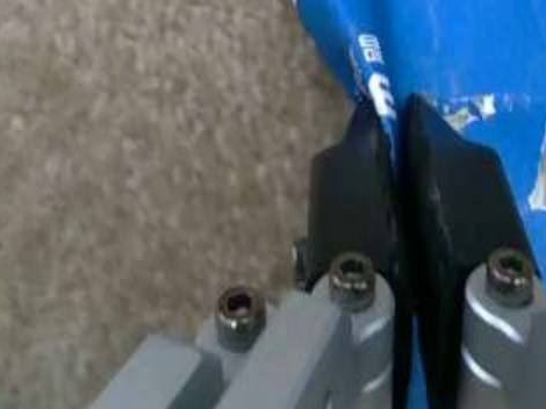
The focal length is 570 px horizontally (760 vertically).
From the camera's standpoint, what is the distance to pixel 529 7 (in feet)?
0.45

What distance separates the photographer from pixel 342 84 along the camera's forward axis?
14.2cm

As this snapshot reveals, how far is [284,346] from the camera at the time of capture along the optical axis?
0.257 feet

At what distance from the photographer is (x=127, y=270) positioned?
132 mm

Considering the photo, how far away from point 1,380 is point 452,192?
9.8 centimetres

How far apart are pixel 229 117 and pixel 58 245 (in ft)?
0.14

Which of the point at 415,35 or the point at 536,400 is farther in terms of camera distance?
the point at 415,35

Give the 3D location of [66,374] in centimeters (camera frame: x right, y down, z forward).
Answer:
(-4.3, 2.7, 12.7)

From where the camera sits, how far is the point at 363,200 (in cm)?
10.5

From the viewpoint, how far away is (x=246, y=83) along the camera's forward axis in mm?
144

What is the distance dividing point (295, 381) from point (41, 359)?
0.08 m

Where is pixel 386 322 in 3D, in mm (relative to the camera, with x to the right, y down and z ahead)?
(18, 14, 87)

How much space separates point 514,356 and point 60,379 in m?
0.09

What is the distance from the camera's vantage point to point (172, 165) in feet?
0.45

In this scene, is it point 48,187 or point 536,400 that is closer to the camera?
point 536,400

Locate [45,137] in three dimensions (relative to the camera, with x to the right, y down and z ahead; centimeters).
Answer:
(-5.4, -1.2, 14.1)

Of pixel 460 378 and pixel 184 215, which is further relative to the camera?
pixel 184 215

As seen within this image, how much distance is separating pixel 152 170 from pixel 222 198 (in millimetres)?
17

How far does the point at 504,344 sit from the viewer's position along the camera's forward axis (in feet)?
0.28

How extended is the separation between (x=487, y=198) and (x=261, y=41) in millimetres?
70

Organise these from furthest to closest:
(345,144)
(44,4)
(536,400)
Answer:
(44,4), (345,144), (536,400)

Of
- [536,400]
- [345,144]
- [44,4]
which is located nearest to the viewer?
[536,400]

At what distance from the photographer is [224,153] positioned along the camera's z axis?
5.46 inches
